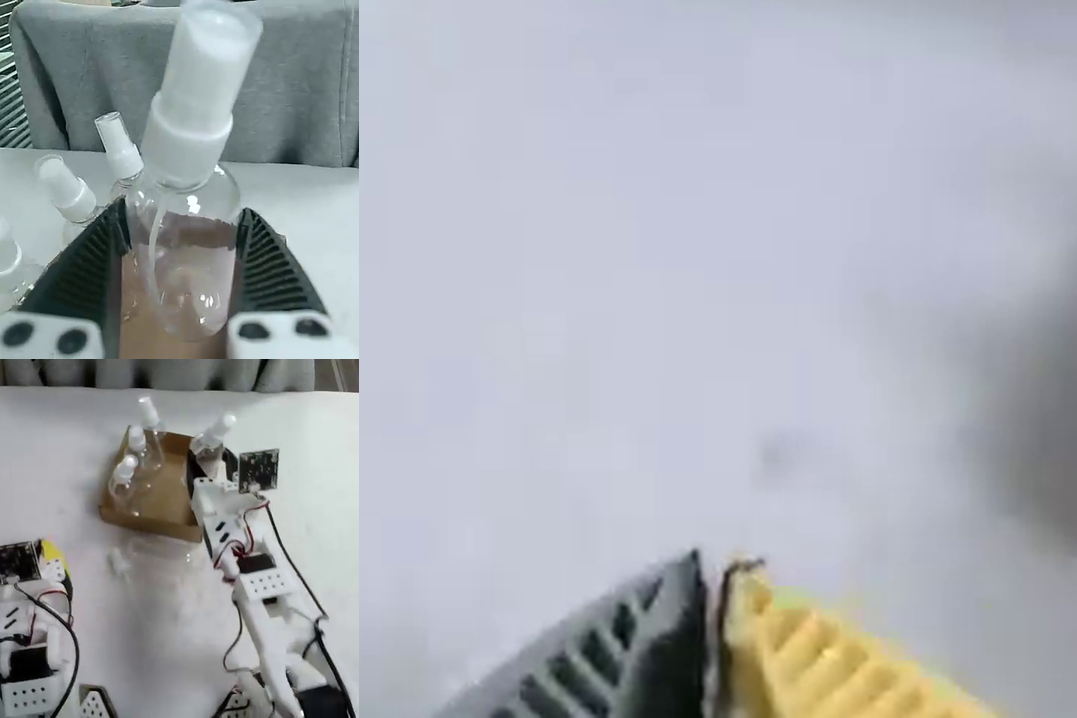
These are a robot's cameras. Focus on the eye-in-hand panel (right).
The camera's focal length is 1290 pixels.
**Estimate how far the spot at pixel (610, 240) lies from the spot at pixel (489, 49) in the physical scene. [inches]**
3.5 inches.

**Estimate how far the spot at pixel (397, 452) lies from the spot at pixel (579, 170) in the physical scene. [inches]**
3.7 inches.

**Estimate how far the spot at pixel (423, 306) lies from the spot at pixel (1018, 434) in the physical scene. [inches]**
5.1 inches.

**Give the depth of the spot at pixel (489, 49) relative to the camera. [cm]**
35.7 centimeters.

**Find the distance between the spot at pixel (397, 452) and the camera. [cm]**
25.4 centimeters.

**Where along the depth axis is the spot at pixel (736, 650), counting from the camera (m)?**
0.122 meters.

